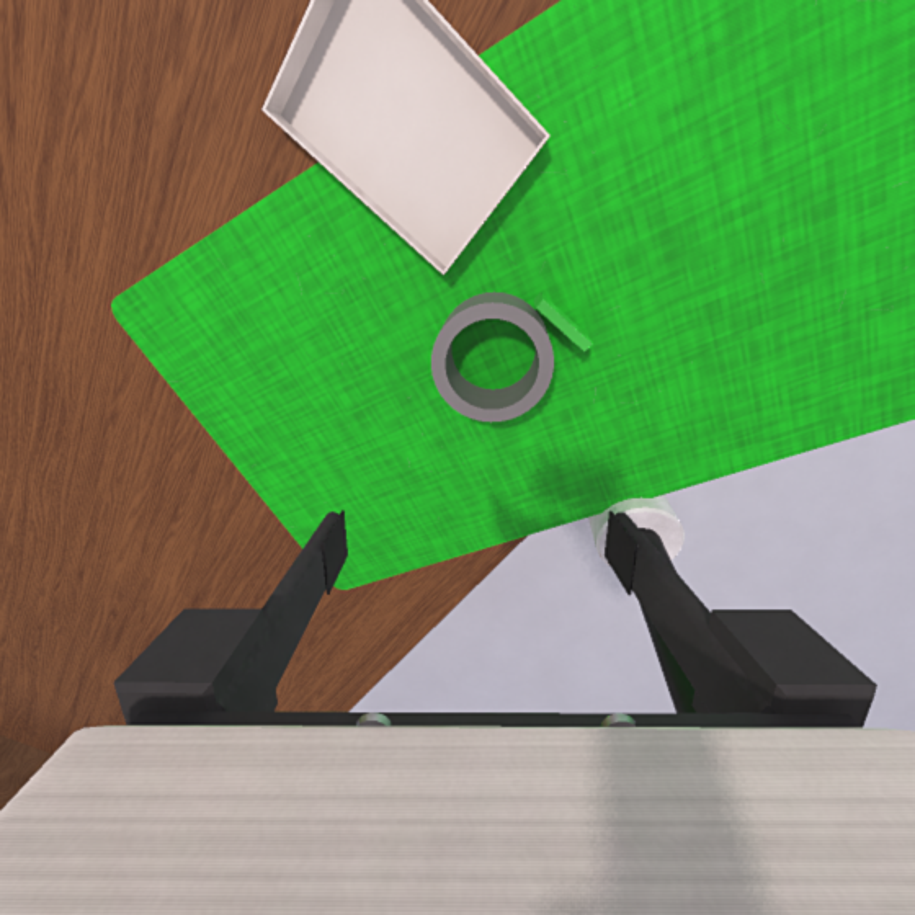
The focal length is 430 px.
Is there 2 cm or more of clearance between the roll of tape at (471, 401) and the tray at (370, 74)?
Yes.
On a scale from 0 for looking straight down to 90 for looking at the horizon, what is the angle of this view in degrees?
30
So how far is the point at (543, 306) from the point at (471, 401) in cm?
10
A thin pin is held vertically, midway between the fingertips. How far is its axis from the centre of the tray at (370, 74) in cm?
16
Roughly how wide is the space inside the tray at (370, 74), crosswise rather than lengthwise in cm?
11
